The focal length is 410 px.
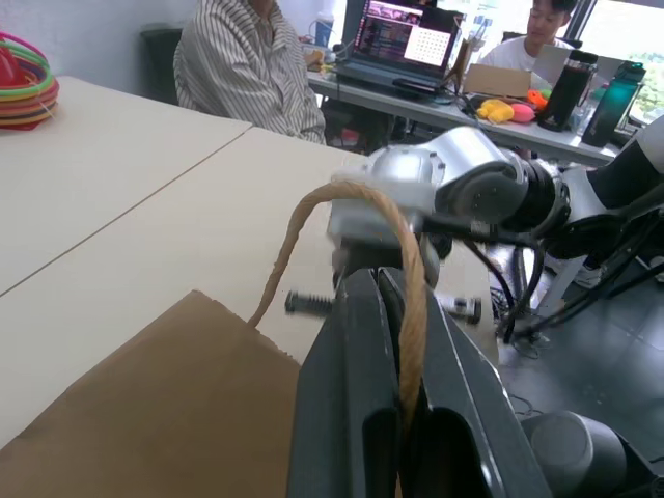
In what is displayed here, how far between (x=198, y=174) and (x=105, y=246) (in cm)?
19.3

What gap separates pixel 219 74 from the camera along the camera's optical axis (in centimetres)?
105.2

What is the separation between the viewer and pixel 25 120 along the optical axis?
0.616 m

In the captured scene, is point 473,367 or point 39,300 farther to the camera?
point 39,300

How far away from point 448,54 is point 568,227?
1.126 meters

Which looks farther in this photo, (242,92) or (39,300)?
(242,92)

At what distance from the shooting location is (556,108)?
1.095 metres

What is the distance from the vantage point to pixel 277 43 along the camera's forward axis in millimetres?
1080

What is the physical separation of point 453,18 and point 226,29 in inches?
27.34

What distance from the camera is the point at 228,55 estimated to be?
1022 mm

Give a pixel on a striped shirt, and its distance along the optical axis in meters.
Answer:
(250, 67), 1.033 meters

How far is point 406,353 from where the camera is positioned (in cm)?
6.2

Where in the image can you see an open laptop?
(398, 36)

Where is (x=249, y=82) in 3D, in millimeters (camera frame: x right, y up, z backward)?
(-194, 426, -1030)

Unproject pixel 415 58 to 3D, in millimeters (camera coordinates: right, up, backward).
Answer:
(291, 627, -1321)

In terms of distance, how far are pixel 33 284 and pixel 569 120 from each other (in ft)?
4.064

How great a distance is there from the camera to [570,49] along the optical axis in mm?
1181

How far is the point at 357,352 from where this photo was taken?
6.2 centimetres

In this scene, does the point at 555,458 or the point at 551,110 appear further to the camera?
the point at 551,110
